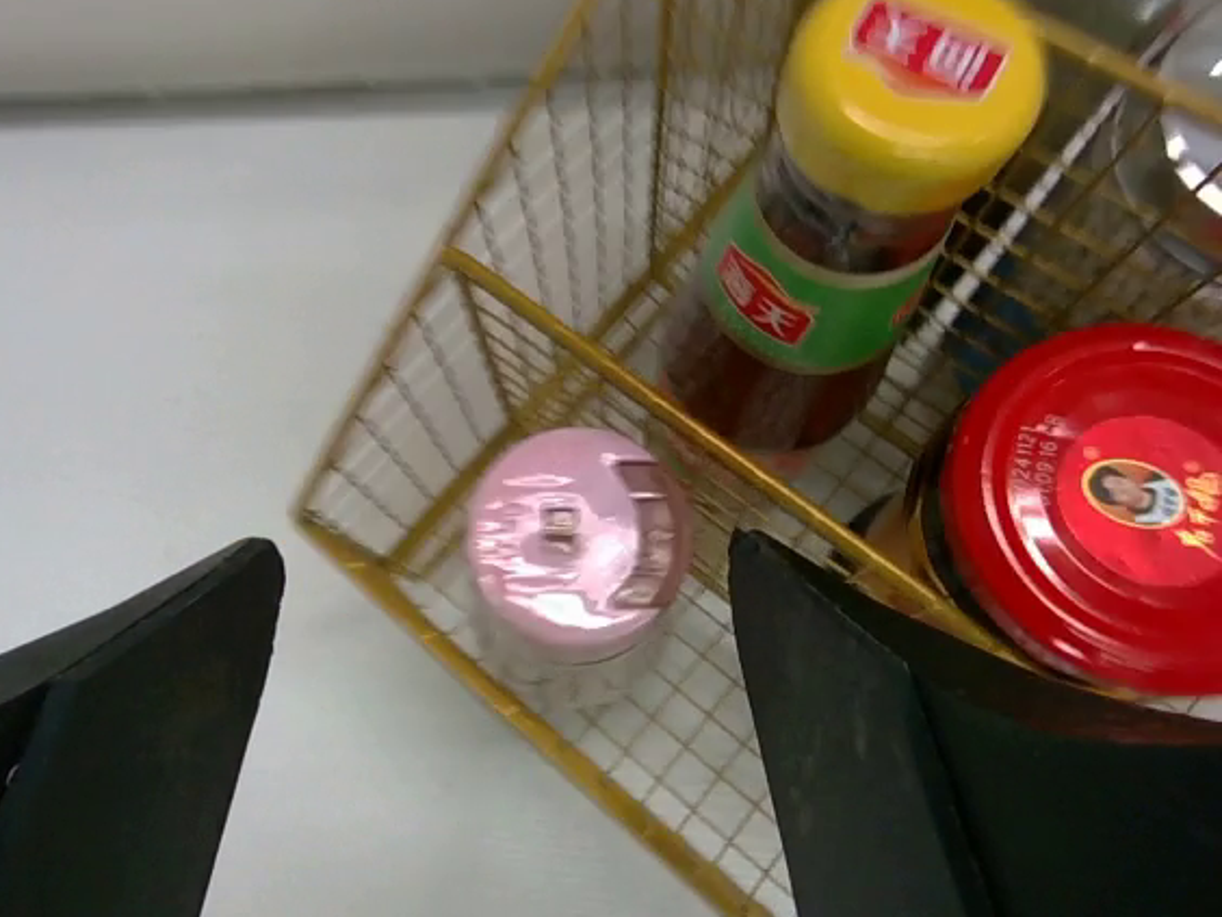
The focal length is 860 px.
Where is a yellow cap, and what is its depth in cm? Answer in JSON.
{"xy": [911, 87], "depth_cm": 11.1}
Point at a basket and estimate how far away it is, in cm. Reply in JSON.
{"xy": [512, 300], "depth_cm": 18.7}
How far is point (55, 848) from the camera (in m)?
0.080
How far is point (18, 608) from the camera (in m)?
0.347
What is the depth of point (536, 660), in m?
0.190
